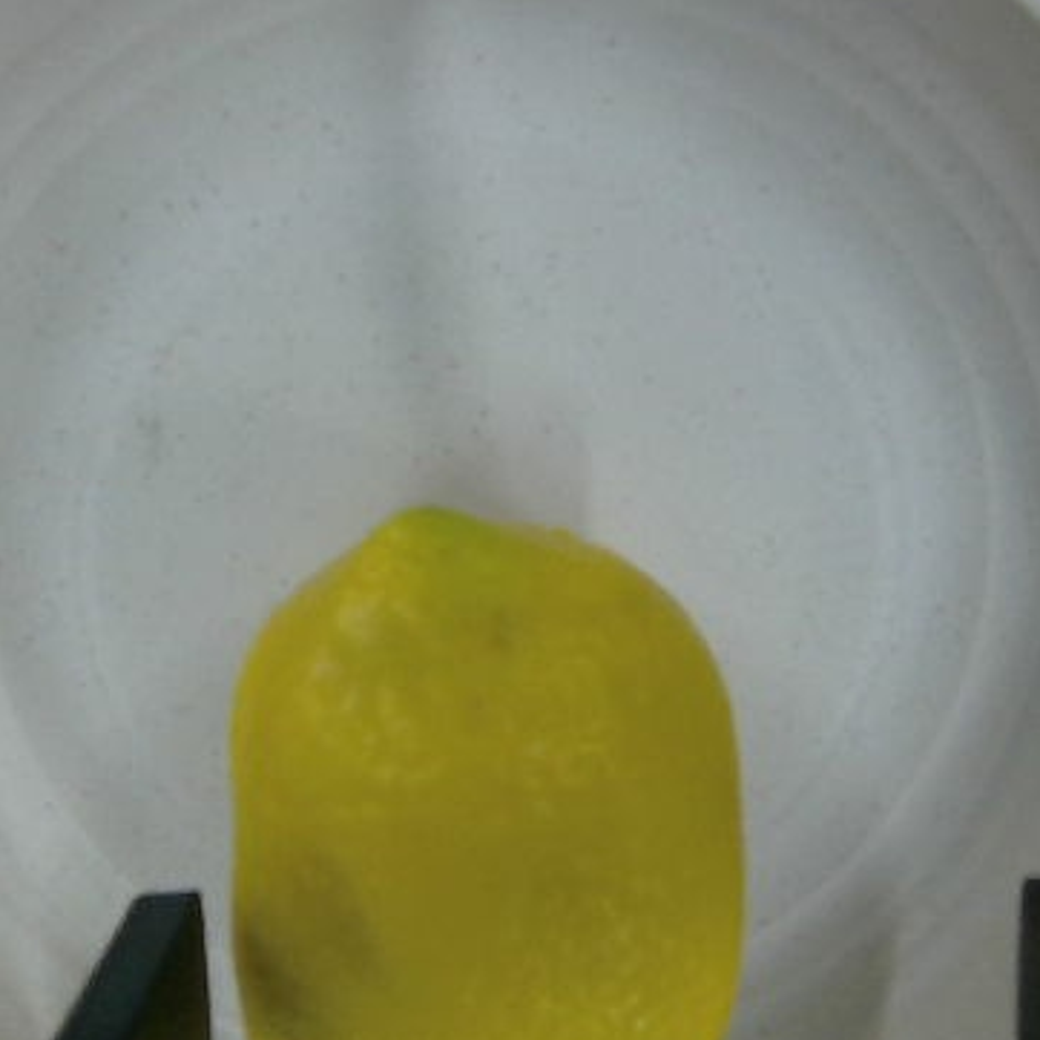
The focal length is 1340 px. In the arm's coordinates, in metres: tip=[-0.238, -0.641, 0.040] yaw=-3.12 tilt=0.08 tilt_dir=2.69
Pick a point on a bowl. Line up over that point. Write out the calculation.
Bowl: at (521, 147)
Where the gripper would land: (604, 914)
Error right in the image ≈ -0.006 m
Error up in the image ≈ 0.092 m
Image right, in the arm's axes = (cos(yaw), sin(yaw)) = (cos(-3.12), sin(-3.12)) = (-1.000, -0.022)
Image up, in the arm's axes = (-sin(yaw), cos(yaw)) = (0.022, -1.000)
Move = error right × image right + error up × image up = -0.006 × (-1.000, -0.022) + 0.092 × (0.022, -1.000) = (0.008, -0.092) m
Goal = tip + move = (-0.238, -0.641) + (0.008, -0.092) = (-0.230, -0.733) m
Length of the move = √(0.008² + (-0.092)²) = 0.092 m
Lined up before the move (within 0.02 m)? 0.092 ≥ 0.02, so no
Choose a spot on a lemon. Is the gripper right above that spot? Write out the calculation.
Lemon: at (489, 851)
Where the gripper would land: (604, 914)
Error right in the image ≈ -0.015 m
Error up in the image ≈ 0.019 m
Image right, in the arm's axes = (cos(yaw), sin(yaw)) = (cos(-3.12), sin(-3.12)) = (-1.000, -0.022)
Image up, in the arm's axes = (-sin(yaw), cos(yaw)) = (0.022, -1.000)
Move = error right × image right + error up × image up = -0.015 × (-1.000, -0.022) + 0.019 × (0.022, -1.000) = (0.015, -0.019) m
Goal = tip + move = (-0.238, -0.641) + (0.015, -0.019) = (-0.223, -0.660) m
Length of the move = √(0.015² + (-0.019)²) = 0.024 m
Lined up (within 0.02 m)? 0.024 ≥ 0.02, so no
